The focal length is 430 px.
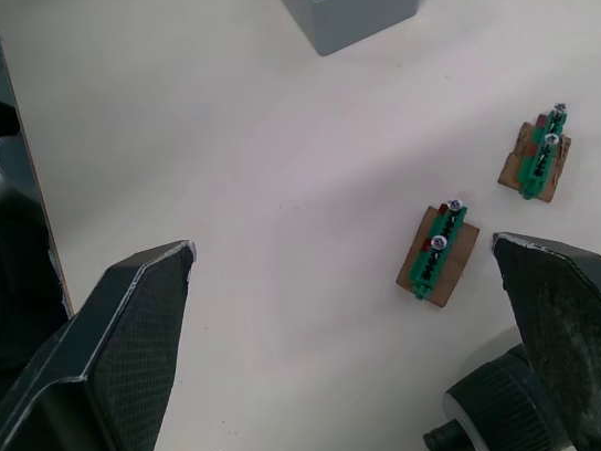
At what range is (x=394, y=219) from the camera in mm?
227

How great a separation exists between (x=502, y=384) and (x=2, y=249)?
382 mm

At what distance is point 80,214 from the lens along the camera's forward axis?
0.261 meters

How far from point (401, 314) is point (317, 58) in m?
0.166

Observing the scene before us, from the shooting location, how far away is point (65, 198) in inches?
10.47

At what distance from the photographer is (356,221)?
0.753 feet

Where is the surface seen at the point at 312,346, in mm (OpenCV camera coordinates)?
(6, 59, 212)

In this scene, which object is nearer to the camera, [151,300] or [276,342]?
[151,300]

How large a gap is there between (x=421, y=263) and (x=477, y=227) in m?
0.038

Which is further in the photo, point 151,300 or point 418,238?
point 418,238

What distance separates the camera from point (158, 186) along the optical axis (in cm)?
25.7

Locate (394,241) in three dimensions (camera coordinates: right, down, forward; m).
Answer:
(0.049, 0.008, 0.223)

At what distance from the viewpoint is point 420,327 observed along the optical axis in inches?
8.14

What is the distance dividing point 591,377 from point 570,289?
0.014m

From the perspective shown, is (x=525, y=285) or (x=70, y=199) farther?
(x=70, y=199)

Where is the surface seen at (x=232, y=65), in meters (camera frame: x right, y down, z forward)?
(-0.044, -0.103, 0.279)

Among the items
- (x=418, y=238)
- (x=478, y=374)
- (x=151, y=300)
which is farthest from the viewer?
(x=418, y=238)

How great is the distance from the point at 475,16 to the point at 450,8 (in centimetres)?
1.7

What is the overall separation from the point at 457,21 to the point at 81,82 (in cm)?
25.1

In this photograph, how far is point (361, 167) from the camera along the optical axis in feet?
0.787

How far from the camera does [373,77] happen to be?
0.854ft

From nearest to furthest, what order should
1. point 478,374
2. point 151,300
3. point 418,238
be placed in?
point 151,300
point 478,374
point 418,238

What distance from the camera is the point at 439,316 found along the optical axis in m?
0.207
